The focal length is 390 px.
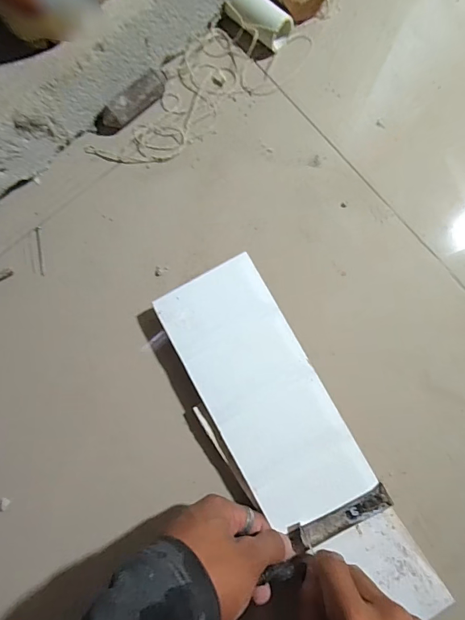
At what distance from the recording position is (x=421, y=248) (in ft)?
1.219

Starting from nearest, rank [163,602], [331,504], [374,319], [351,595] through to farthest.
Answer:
1. [163,602]
2. [351,595]
3. [331,504]
4. [374,319]

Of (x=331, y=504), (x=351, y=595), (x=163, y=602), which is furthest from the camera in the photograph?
(x=331, y=504)

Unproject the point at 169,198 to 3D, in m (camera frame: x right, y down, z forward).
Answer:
(-0.063, -0.111, 0.386)

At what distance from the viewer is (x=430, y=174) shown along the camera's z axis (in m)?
0.379

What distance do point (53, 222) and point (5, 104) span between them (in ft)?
0.347

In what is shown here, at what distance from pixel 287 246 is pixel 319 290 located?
0.176ft

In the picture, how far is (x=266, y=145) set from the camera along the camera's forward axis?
38.8cm

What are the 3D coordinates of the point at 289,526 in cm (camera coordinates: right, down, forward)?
(4.8, 18.2, 32.4)

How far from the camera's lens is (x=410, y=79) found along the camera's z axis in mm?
395

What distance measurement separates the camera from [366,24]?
399 millimetres

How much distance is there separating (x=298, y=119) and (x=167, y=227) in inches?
6.78

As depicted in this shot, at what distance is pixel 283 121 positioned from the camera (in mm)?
391

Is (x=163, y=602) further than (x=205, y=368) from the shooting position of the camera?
No

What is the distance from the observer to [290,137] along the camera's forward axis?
389mm

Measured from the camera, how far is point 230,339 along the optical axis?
1.134 feet

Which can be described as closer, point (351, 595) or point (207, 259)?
point (351, 595)

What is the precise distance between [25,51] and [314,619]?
1.592 feet

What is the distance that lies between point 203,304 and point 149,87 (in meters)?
0.223

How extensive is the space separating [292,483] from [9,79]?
415mm

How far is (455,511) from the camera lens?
0.340m

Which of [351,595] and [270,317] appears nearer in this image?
[351,595]

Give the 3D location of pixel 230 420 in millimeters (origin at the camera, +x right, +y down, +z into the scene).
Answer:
(-2, 97, 338)
